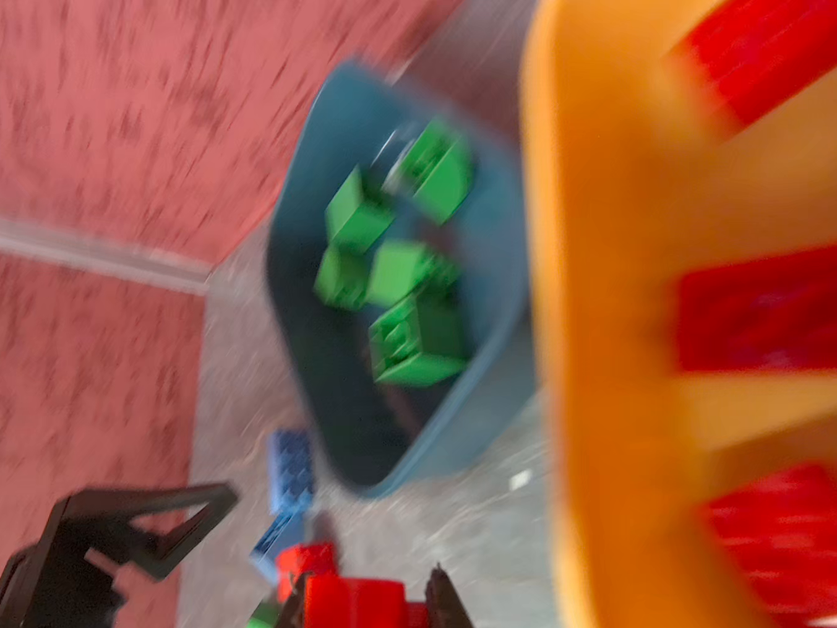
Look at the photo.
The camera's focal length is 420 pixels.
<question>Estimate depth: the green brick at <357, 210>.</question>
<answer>about 291 millimeters</answer>
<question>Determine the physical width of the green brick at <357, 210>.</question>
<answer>about 45 millimeters</answer>
